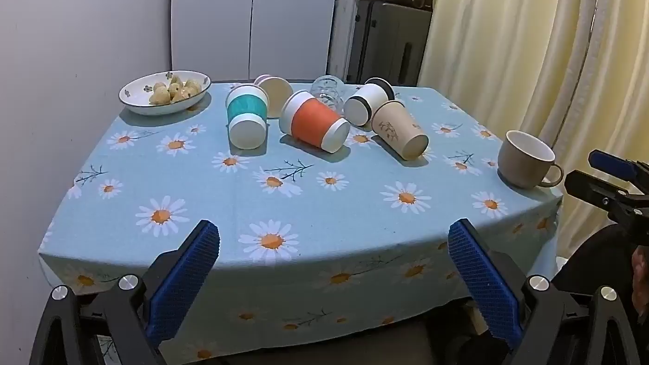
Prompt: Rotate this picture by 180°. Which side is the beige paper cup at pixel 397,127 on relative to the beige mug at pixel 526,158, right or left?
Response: Right

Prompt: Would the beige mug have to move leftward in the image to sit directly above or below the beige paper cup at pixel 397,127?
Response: Yes

